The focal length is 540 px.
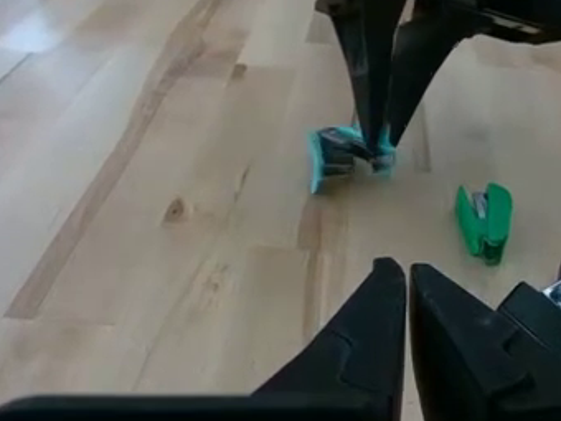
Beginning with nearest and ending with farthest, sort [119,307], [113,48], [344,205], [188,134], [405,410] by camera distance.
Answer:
1. [405,410]
2. [119,307]
3. [344,205]
4. [188,134]
5. [113,48]

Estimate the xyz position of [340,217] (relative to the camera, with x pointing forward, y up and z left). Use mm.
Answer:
(227, -3, -26)

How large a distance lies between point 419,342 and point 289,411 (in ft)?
0.192

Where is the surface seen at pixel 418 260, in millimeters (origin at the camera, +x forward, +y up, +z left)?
(206, -20, -54)

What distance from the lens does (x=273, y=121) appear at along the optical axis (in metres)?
0.285

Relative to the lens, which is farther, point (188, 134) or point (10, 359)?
point (188, 134)

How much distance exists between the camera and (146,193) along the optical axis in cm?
24.2

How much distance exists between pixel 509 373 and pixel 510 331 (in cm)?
1.3

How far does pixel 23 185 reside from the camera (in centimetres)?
24.7

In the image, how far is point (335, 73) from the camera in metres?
0.325

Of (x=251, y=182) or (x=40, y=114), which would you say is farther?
(x=40, y=114)

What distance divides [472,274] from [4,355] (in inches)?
6.35

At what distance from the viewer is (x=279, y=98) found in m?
0.303

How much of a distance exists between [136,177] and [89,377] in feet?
0.330

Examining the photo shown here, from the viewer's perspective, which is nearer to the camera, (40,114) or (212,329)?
(212,329)

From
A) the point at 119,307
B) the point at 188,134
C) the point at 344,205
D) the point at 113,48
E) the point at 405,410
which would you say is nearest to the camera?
the point at 405,410

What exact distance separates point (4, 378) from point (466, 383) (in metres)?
0.155

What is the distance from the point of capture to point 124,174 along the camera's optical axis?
0.252 meters

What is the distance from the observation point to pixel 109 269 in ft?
0.682

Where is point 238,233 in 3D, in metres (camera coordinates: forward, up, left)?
(0.221, -0.009, 0.016)

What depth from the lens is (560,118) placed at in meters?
0.286

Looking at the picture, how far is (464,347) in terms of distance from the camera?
6.7 centimetres

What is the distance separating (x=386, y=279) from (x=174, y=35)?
31.8cm
